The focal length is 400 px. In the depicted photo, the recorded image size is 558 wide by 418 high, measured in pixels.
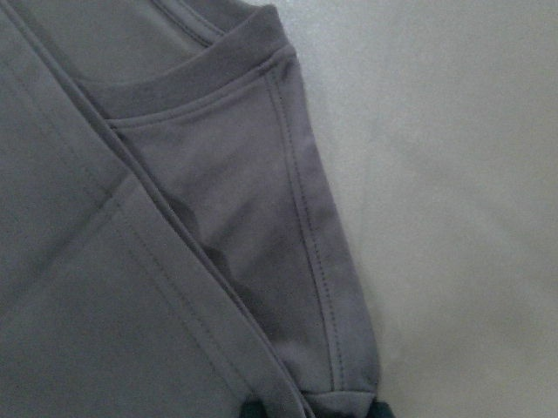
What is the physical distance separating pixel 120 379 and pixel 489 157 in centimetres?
16.7

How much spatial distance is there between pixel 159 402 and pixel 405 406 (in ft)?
0.307

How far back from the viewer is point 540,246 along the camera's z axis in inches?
5.71

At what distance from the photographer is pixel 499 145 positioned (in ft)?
0.494

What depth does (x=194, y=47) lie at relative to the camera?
0.553ft

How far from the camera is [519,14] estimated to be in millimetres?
155

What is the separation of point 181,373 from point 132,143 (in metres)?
0.095

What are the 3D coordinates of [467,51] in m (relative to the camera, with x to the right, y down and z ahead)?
(0.073, -0.060, 0.156)

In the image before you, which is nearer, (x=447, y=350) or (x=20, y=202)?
(x=447, y=350)

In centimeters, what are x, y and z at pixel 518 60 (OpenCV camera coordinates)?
(9.1, -5.6, 15.3)

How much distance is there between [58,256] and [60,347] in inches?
1.48

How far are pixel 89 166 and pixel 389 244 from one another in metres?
0.127

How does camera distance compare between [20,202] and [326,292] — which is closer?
[326,292]

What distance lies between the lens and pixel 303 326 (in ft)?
0.498

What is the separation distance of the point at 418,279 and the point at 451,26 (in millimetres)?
99

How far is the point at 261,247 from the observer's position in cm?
15.7

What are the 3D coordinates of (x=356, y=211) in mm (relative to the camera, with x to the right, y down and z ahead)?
(29, 1, 155)

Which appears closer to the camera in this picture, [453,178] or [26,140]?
[453,178]

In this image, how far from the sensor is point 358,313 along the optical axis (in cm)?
15.0

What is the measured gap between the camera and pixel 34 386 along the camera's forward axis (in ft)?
0.542

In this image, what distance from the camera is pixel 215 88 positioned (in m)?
0.166
